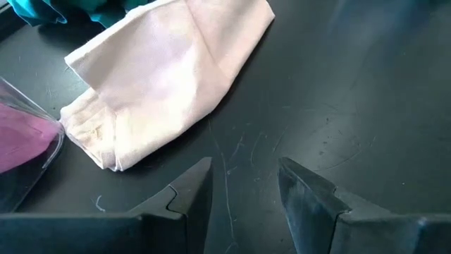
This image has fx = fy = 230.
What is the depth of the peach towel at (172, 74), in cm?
19.3
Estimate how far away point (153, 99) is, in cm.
20.8
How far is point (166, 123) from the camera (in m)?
0.202
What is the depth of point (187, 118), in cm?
20.1
